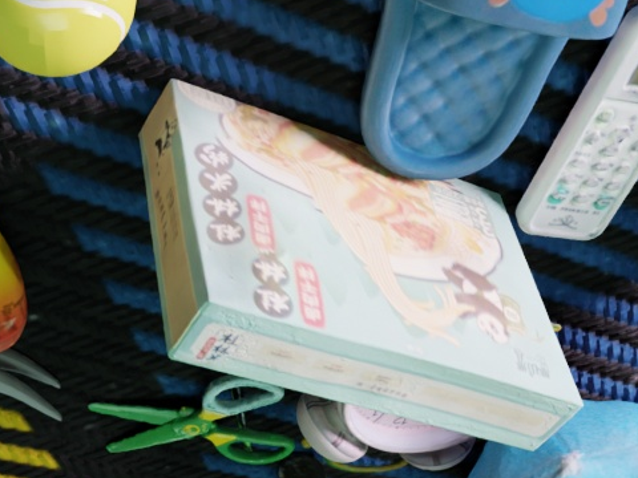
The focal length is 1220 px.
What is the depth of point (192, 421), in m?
0.704
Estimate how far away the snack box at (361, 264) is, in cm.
55.6
